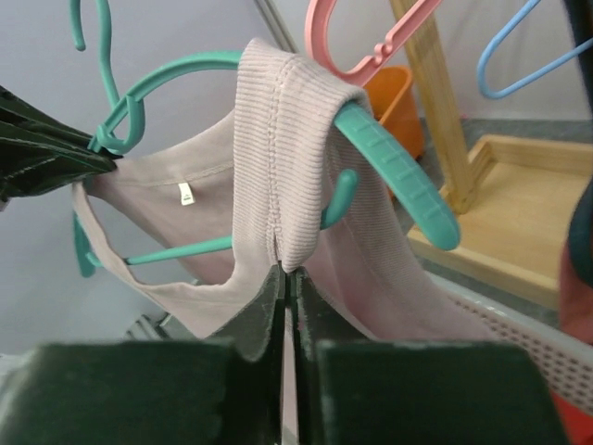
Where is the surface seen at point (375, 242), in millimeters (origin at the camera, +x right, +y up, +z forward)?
(32, -8, 143)

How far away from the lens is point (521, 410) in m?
0.03

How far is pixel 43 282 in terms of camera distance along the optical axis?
708 millimetres

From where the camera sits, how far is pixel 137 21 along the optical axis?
0.71 meters

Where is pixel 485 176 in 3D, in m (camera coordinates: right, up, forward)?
(0.326, 0.079, 0.614)

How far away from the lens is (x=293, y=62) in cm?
11.3

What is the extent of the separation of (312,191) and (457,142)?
18.66 inches

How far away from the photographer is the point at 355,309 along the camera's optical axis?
0.16m

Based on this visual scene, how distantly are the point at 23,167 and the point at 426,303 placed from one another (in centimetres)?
29.6

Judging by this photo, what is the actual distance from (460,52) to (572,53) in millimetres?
545

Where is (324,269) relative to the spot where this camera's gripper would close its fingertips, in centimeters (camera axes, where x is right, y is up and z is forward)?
(1.4, 0.2, 0.1)

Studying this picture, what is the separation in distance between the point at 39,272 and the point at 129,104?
0.66 m

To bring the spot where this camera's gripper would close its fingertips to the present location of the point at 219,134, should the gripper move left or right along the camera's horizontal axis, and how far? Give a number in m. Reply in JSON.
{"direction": "left", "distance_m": 0.036}

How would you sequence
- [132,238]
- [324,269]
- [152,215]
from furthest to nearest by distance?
[132,238]
[152,215]
[324,269]

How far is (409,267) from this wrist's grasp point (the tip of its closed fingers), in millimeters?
50

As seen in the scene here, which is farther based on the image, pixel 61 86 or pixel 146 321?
pixel 146 321

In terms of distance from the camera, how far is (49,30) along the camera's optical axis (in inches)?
24.68

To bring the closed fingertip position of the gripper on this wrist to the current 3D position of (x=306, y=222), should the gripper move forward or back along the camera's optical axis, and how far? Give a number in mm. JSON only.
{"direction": "back", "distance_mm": 30}

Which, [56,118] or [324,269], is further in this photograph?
[56,118]

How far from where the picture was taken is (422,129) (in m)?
0.70

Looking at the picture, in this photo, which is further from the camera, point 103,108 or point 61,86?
point 103,108

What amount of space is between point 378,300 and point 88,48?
752 millimetres

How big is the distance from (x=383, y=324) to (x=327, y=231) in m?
0.06

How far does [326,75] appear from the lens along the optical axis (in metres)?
0.11

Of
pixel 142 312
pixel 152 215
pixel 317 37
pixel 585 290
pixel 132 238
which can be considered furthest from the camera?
pixel 142 312

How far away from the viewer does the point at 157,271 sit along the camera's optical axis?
2.757ft

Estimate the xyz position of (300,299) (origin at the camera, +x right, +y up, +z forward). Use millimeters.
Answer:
(2, -22, 105)
